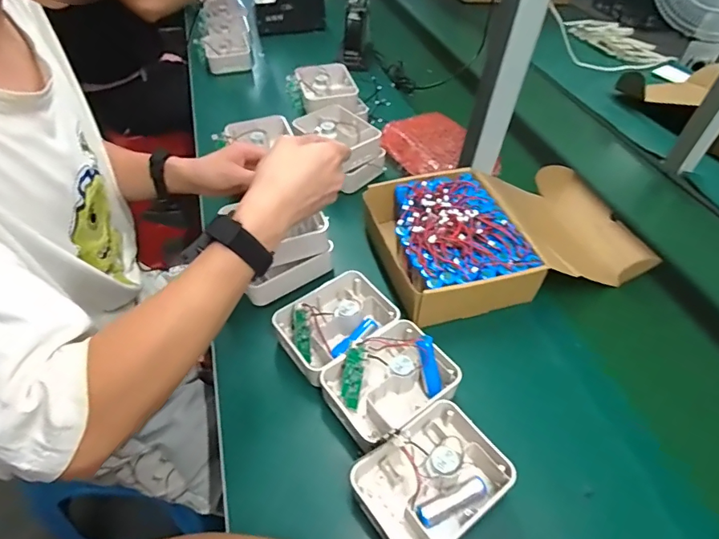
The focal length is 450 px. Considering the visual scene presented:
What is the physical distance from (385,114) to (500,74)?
384 millimetres

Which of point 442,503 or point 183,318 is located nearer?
point 183,318

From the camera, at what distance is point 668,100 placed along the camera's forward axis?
0.938 meters

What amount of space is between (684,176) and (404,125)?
51.5 centimetres

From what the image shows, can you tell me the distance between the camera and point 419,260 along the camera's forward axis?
1.824 ft

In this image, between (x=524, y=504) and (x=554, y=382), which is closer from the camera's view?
(x=524, y=504)

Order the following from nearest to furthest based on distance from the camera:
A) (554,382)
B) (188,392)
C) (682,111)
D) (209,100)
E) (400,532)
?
(400,532) → (554,382) → (188,392) → (682,111) → (209,100)

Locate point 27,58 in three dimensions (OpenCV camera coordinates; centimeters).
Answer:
(-32.4, -20.5, 44.0)

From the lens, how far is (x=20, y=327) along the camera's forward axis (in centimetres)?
33.0

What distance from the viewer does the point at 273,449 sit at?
492 millimetres

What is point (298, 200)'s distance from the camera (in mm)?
420

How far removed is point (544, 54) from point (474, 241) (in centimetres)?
77.4

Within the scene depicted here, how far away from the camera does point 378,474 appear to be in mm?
444

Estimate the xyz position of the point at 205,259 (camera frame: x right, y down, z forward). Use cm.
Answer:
(-13.2, -0.9, 38.7)

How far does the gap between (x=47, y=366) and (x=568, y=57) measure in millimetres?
1175

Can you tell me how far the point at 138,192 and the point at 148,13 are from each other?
53.0 centimetres

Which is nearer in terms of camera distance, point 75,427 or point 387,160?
point 75,427

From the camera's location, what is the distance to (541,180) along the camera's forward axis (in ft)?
2.435

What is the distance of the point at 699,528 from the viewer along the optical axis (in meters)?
0.423

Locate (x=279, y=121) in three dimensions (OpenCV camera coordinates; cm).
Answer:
(-13.2, -24.5, 74.7)

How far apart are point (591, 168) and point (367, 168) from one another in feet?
2.721

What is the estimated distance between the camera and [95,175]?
547 millimetres

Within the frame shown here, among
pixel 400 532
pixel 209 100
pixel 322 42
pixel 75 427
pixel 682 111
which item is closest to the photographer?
pixel 75 427
